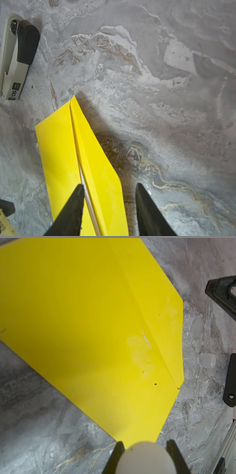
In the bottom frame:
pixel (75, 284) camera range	125 millimetres.
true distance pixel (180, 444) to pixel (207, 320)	231 millimetres.
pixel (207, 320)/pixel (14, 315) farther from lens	Pixel (207, 320).
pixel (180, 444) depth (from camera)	248 millimetres.
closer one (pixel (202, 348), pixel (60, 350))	Pixel (60, 350).
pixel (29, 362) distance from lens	109 millimetres.
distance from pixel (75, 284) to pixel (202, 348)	265 millimetres.
